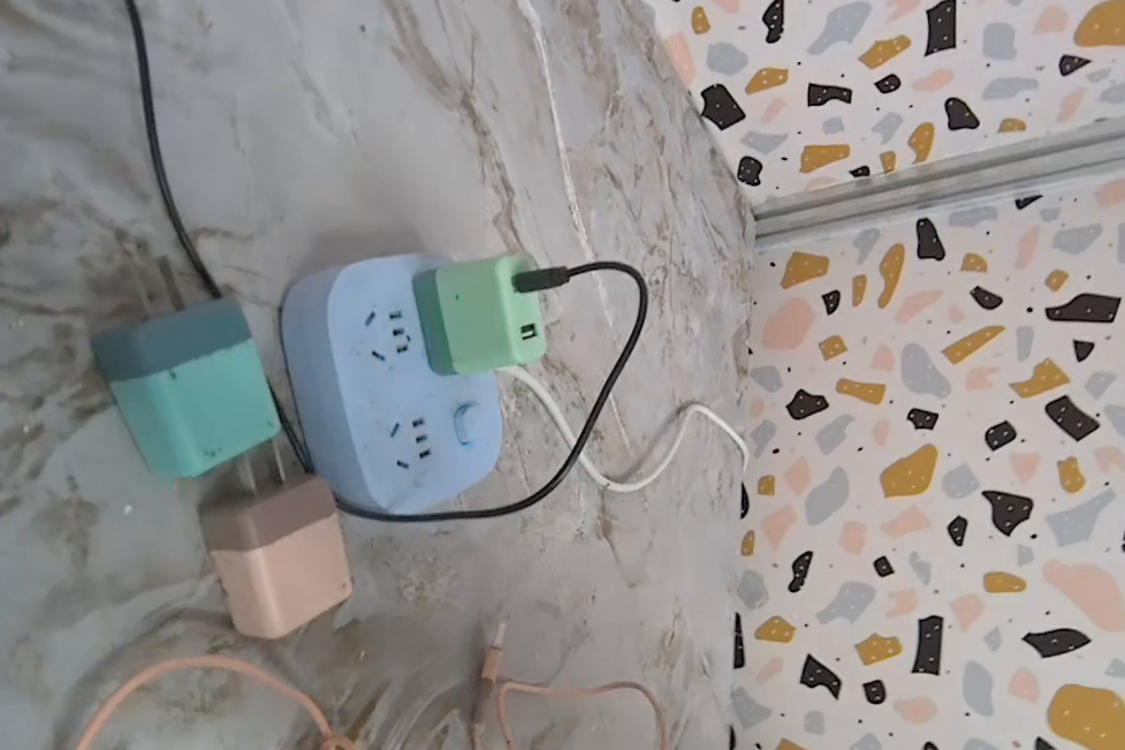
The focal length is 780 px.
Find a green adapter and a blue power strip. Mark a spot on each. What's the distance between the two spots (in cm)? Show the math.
Green adapter: at (478, 317), depth ~ 30.9 cm
Blue power strip: at (402, 427), depth ~ 31.4 cm
Difference in the image plane ~ 5.2 cm
Depth difference = 31.4 - 30.9 = 0.5 cm
Straight-line distance = sqrt(difference in the image plane**2 + depth difference**2) = sqrt(5.2**2 + 0.5**2) = 5.2 cm
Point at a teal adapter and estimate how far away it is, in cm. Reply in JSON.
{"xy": [179, 365], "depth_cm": 23.6}
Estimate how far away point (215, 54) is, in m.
0.28
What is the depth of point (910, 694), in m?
0.73
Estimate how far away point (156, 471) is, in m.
0.26
